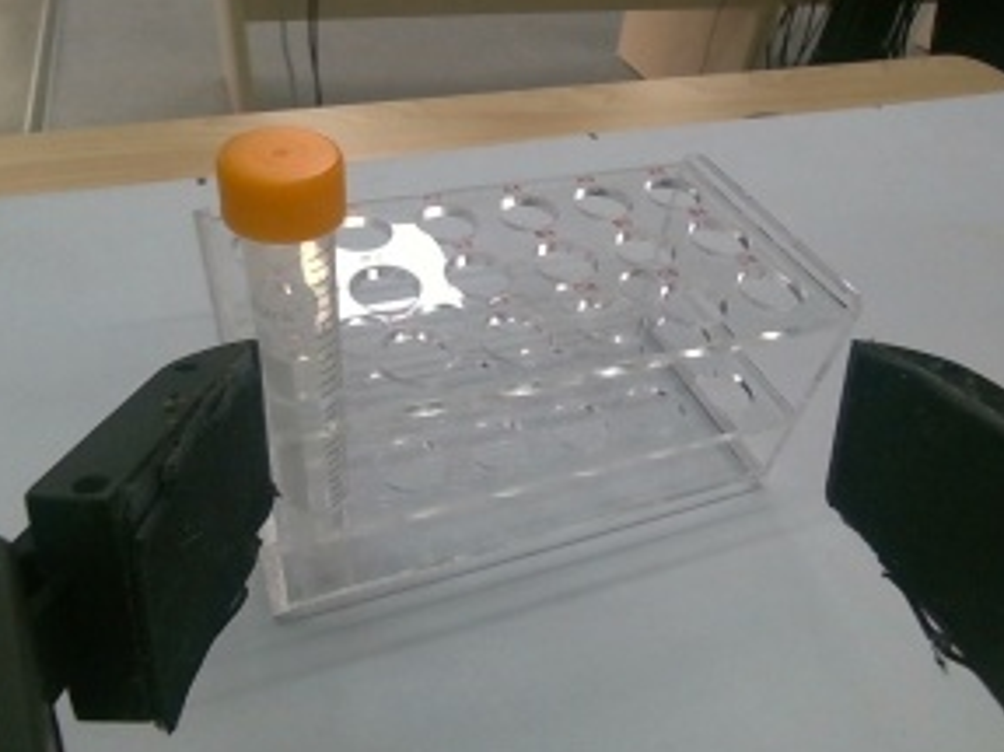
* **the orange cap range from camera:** 121 mm
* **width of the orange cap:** 19 mm
